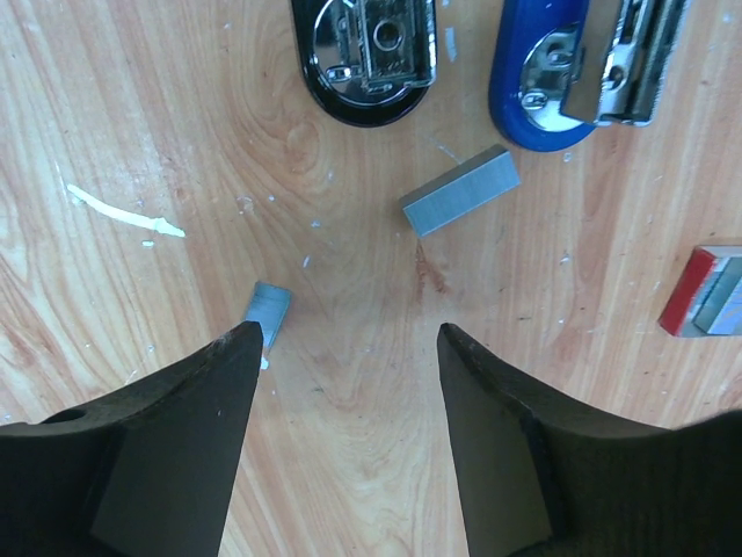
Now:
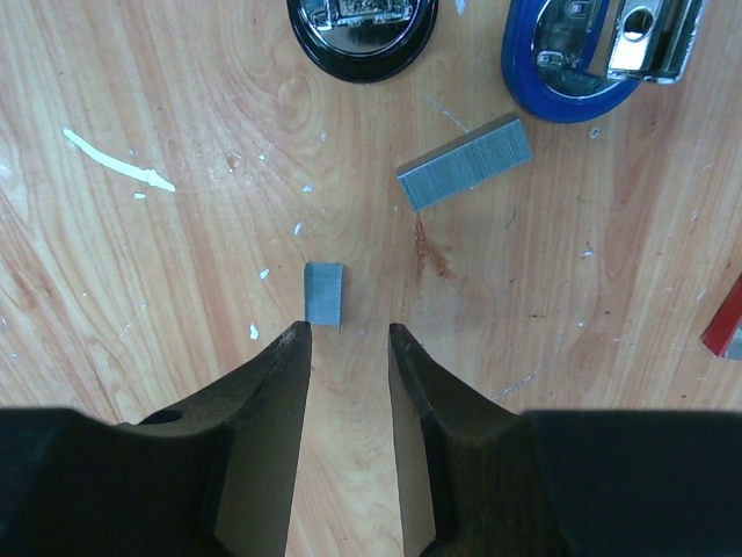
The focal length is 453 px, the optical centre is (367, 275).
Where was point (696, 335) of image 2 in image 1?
[654, 320]
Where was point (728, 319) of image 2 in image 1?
[680, 304]
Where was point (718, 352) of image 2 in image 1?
[673, 332]
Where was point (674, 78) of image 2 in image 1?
[646, 121]
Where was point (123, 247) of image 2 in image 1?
[130, 295]
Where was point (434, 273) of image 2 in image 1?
[433, 290]
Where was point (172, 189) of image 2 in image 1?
[181, 235]
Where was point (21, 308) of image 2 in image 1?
[17, 367]
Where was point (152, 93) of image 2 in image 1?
[162, 145]
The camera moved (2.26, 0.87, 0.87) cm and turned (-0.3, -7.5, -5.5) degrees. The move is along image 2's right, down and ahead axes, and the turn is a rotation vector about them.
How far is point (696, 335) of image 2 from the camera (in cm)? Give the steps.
In image 1: (654, 320)
Lens distortion: small
With the camera's turn undone = (654, 320) rotated by (0.3, 7.5, 5.5) degrees = (738, 355)
Parallax in x = 738 - 696 = 42 px
Pixels from centre = 738 - 367 = 371 px
Depth = (focal length * move right - pixels from centre * move ahead) / parallax = (453 * 2.26 - 371 * 0.87) / 42 = (1023.78 - 322.77) / 42 = 701.01 / 42 = 16.7 cm
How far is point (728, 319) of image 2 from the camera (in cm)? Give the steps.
In image 1: (680, 304)
Lens distortion: small
With the camera's turn undone = (680, 304) rotated by (0.3, 7.5, 5.5) degrees = (772, 341)
Parallax in x = 772 - 728 = 44 px
Pixels from centre = 772 - 367 = 405 px
Depth = (focal length * move right - pixels from centre * move ahead) / parallax = (453 * 2.26 - 405 * 0.87) / 44 = (1023.78 - 352.35) / 44 = 671.43 / 44 = 15.3 cm
